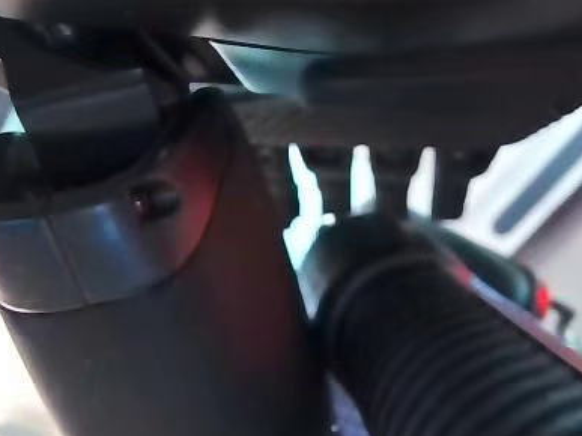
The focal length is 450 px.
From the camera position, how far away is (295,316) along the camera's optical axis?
0.245 feet

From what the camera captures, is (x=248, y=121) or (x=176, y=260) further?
(x=248, y=121)

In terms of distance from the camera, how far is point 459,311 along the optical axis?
7.5cm

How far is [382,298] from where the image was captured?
0.272ft

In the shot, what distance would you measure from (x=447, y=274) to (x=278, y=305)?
35 millimetres

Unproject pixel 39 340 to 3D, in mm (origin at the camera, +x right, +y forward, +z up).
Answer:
(-33, 63, -17)

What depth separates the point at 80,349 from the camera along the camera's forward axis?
62 millimetres

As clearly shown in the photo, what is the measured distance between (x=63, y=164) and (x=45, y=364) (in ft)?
0.088

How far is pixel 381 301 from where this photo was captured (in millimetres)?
82

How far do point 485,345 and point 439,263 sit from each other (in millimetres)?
24

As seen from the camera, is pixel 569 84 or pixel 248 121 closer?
pixel 569 84

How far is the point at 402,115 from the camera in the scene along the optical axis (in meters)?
0.070

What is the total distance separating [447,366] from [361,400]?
0.019 metres

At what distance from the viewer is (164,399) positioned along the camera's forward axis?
64mm

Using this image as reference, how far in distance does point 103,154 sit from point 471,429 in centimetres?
6.0

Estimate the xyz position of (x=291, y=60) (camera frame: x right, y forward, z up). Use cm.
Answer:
(0.0, 6.3, 2.0)

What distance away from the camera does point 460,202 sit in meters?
0.125

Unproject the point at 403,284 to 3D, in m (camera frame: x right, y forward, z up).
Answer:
(0.021, 0.084, -0.013)

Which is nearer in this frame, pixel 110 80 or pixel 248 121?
pixel 110 80

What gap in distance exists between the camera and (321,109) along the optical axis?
2.93 inches

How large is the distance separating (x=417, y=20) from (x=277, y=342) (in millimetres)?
48
